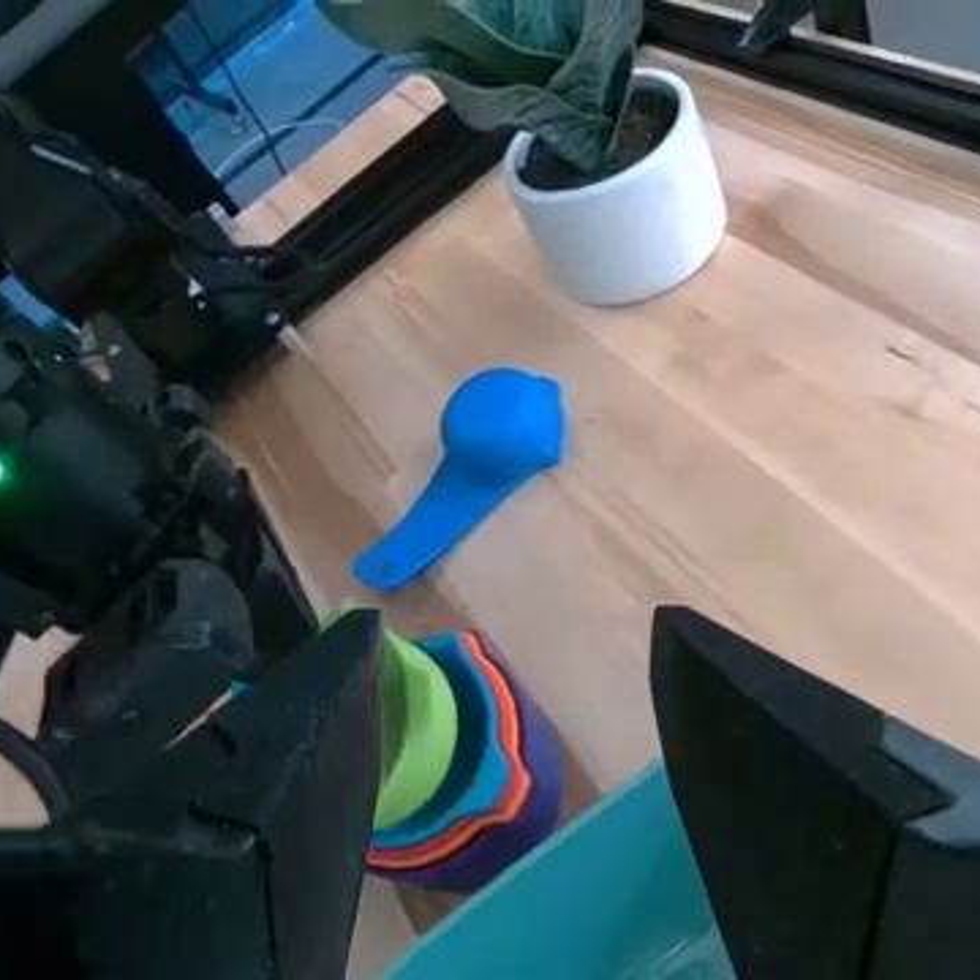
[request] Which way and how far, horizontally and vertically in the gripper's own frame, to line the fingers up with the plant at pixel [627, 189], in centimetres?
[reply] Go 7.5cm to the right and 4.4cm up.
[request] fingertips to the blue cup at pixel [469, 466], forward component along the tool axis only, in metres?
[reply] 0.315m or so.
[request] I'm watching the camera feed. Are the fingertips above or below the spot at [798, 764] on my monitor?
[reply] The fingertips appear above the spot at [798, 764] in the picture.
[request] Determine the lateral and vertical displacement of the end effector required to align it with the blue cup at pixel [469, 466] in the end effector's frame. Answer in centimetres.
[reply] You'd move 0.1cm to the right and 8.5cm down.
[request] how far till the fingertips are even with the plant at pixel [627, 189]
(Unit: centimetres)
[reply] Roughly 34.2cm ahead of the tips.
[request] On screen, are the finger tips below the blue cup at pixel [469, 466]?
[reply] Yes.
